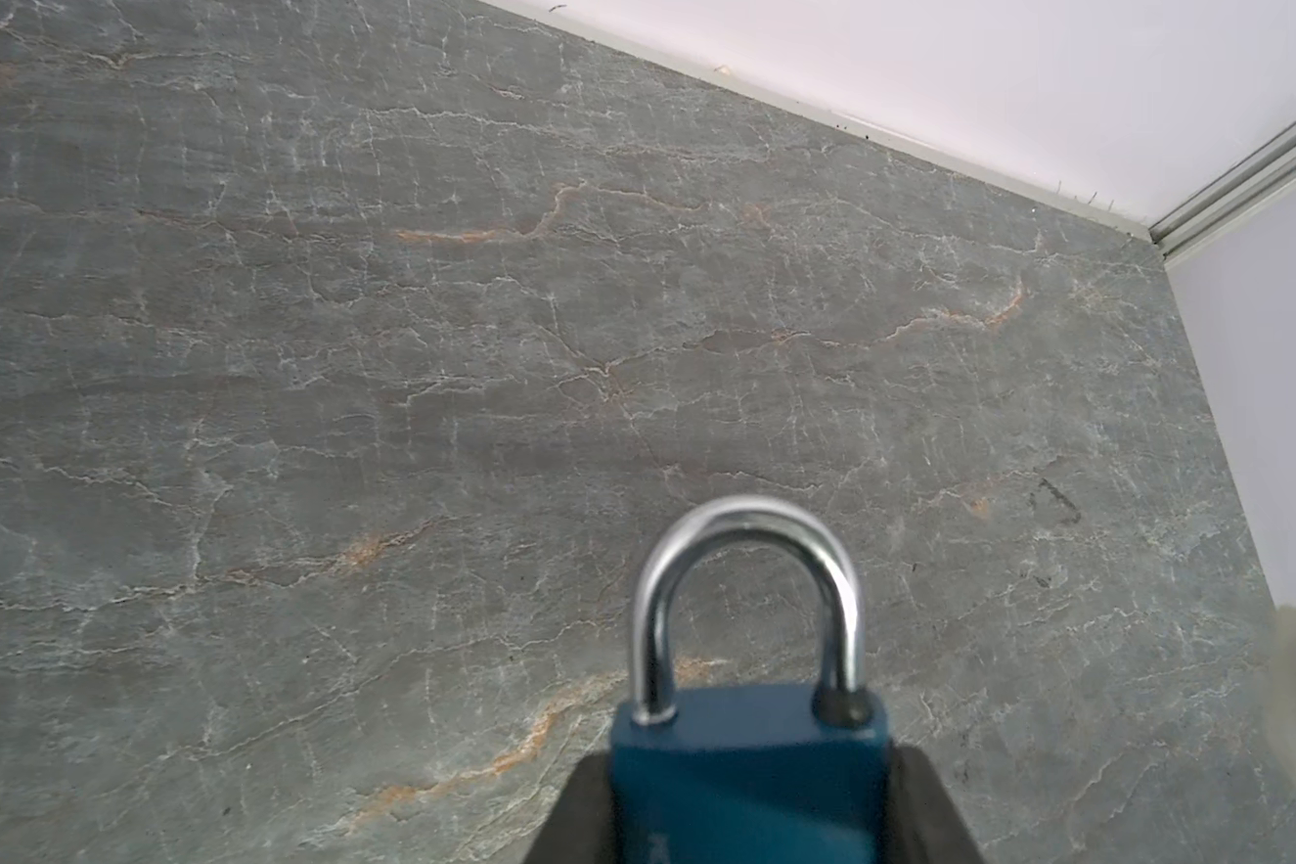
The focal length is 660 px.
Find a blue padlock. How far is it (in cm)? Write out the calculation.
Location: (747, 768)
Endpoints: (611, 746), (886, 745)
Apparent size = sqrt((886 - 611)^2 + (746 - 745)^2) = 275 px
True size: about 3.5 cm
Depth = focal length * true size / apparent size = 660 * 3.5 / 275 = 8.4 cm
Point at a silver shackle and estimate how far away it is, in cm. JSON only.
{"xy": [747, 516], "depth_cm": 8.7}
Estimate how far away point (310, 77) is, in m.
0.385
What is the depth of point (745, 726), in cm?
8.8
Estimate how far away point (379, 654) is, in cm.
29.5
